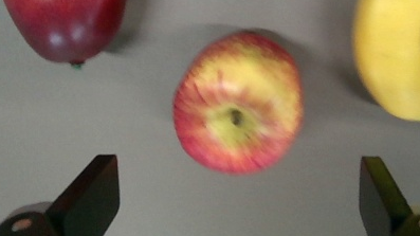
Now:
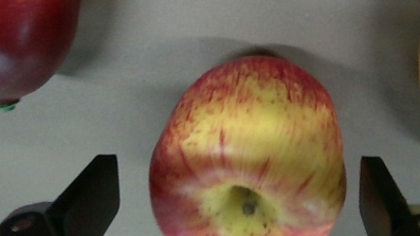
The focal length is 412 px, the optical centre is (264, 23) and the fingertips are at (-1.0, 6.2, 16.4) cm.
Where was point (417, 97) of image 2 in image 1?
[353, 63]
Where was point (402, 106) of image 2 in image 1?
[347, 72]
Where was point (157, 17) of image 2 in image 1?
[176, 9]
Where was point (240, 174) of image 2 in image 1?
[232, 97]
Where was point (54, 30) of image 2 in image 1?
[112, 13]
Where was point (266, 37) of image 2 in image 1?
[251, 22]
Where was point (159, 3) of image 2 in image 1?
out of view
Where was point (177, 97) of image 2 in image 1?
[190, 61]
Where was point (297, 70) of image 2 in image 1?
[270, 41]
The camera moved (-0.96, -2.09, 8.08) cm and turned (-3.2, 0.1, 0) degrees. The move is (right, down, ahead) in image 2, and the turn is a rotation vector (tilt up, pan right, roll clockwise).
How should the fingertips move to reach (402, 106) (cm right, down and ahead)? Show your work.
In image 1: (347, 72)
Lens distortion: small
Corrected for the turn = (347, 72) rotated by (3.2, -0.1, 0) degrees = (346, 49)
Parallax in y = 49 − 106 = -57 px
Pixels from centre = 49 − 23 = 26 px
Depth = (focal length × move down − pixels from centre × move ahead) ÷ parallax = (412 × (-2.09) − 26 × 8.08) ÷ (-57) = (-861.08 − 210.08) ÷ (-57) = -1071.16 ÷ (-57) = 18.8 cm
Right of the camera = (x − centre x) × depth ÷ focal length = (402 − 264) × 18.8 ÷ 412 = 6.3 cm
Down from the camera = (y − centre y) × depth ÷ focal length = (106 − 23) × 18.8 ÷ 412 = 3.8 cm
From the fingertips = (right, down, depth) − fingertips = (6.3, 3.8, 18.8) − (-1.0, 6.2, 16.4) = (7.3, -2.4, 2.4) cm
Between the fingers? no
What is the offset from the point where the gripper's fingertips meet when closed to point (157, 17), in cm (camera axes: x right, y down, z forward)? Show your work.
In image 1: (176, 9)
Lens distortion: small
Corrected for the turn = (176, 9) rotated by (3.2, -0.1, 0) degrees = (175, -14)
Parallax in y = -14 − 17 = -31 px
Pixels from centre = -14 − 23 = -37 px
Depth = (focal length × move down − pixels from centre × move ahead) ÷ parallax = (412 × (-2.09) − (-37) × 8.08) ÷ (-31) = (-861.08 − (-298.96)) ÷ (-31) = -562.12 ÷ (-31) = 18.1 cm
Right of the camera = (x − centre x) × depth ÷ focal length = (157 − 264) × 18.1 ÷ 412 = -4.7 cm
Down from the camera = (y − centre y) × depth ÷ focal length = (17 − 23) × 18.1 ÷ 412 = -0.3 cm
From the fingertips = (right, down, depth) − fingertips = (-4.7, -0.3, 18.1) − (-1.0, 6.2, 16.4) = (-3.7, -6.5, 1.7) cm
Between the fingers? no
